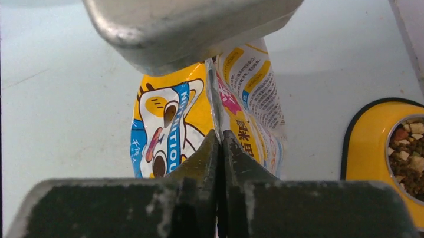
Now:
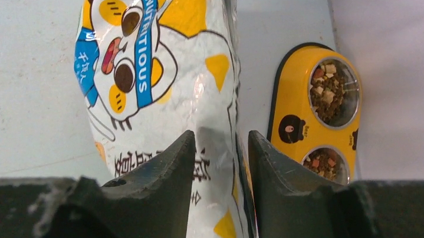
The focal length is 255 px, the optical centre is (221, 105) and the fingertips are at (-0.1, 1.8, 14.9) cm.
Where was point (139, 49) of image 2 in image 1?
[171, 144]
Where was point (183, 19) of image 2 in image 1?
[202, 120]
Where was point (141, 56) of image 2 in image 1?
[172, 151]
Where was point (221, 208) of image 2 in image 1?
out of view
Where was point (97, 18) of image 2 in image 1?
[144, 112]
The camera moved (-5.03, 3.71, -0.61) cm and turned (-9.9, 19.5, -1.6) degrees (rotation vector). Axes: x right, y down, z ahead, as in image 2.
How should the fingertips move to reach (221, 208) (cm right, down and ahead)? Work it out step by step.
In image 1: out of view, so can't triangulate
Depth by eye ≈ 16.0 cm
Right of the camera = (x - centre x) × depth / focal length = (221 - 221) × 16.0 / 255 = 0.0 cm
Down from the camera = (y - centre y) × depth / focal length = (208 - 105) × 16.0 / 255 = 6.5 cm
From the fingertips = (right, down, depth) - fingertips = (0.0, 6.5, 16.0) - (-0.1, 1.8, 14.9) = (0.1, 4.7, 1.1) cm
Is that point where the fingertips would close? no
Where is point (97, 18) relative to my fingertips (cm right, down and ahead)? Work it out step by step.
In image 1: (144, 112)
Lens distortion: small
Corrected for the turn = (144, 112) rotated by (9.9, -19.5, 1.6) degrees = (32, 60)
Shift in x = 32 - 97 = -65 px
Pixels from centre = 32 - 221 = -189 px
Depth = (focal length × move right - pixels from centre × move ahead) / shift = (255 × (-5.03) - (-189) × (-0.61)) / (-65) = (-1282.65 - 115.29) / (-65) = -1397.94 / (-65) = 21.5 cm
Right of the camera ≈ -10.6 cm
Down from the camera ≈ -7.4 cm
From the fingertips = (right, down, depth) - fingertips = (-10.6, -7.4, 21.5) - (-0.1, 1.8, 14.9) = (-10.5, -9.2, 6.6) cm
Is that point where the fingertips would close? no
